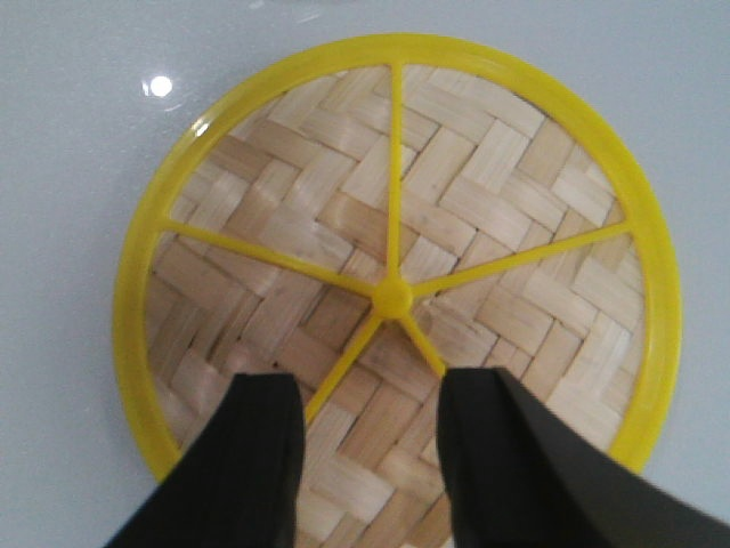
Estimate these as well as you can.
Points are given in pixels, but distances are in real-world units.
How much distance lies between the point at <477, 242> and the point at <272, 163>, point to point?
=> About 84 mm.
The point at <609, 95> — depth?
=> The camera is 247 mm from the point at <609, 95>.
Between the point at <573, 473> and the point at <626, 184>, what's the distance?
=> Just about 171 mm.
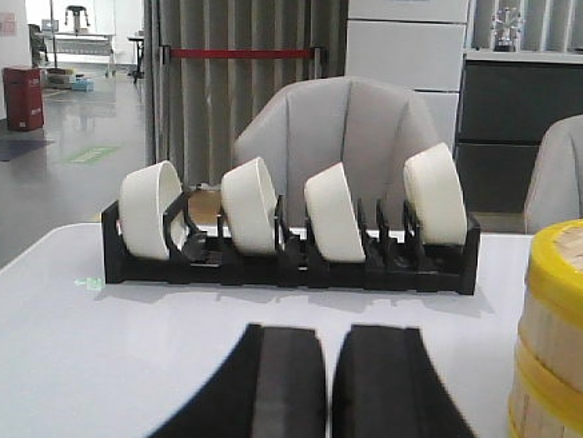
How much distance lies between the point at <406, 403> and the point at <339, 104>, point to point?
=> About 1483 mm.
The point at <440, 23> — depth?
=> The camera is 3047 mm from the point at <440, 23>.
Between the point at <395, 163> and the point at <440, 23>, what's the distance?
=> Just about 1820 mm.
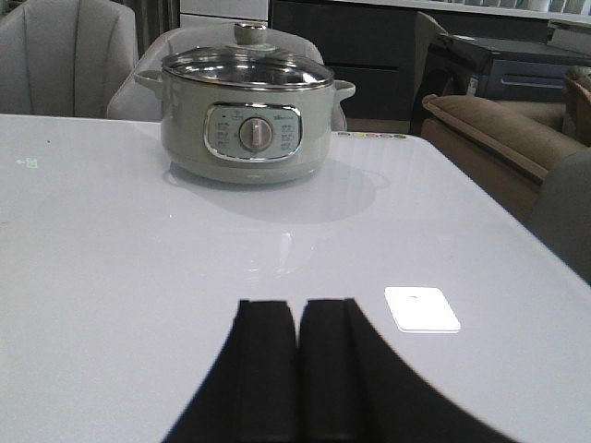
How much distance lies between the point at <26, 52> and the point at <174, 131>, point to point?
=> About 1049 mm.
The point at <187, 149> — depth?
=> The camera is 588 mm from the point at <187, 149>.
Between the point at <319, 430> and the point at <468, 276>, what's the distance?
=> Just about 431 mm.
